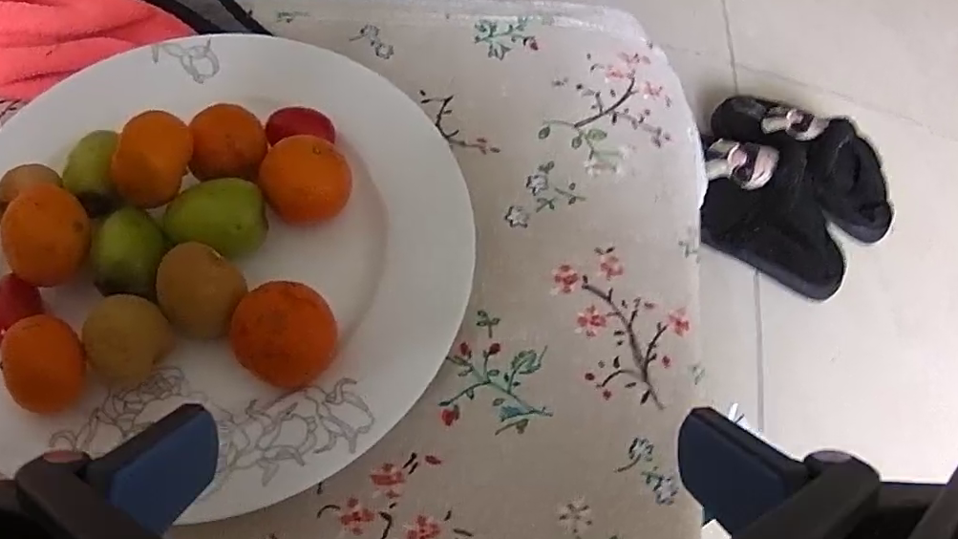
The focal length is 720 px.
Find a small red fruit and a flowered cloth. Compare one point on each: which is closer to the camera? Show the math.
Small red fruit: at (289, 121), depth ≈ 25.8 cm
Flowered cloth: at (528, 480), depth ≈ 21.2 cm
Comparison: 21.2 < 25.8
Closer to the camera: flowered cloth
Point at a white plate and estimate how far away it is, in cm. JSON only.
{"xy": [390, 264], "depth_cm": 24.2}
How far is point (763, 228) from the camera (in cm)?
62.7
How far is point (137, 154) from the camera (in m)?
0.220
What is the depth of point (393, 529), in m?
0.200
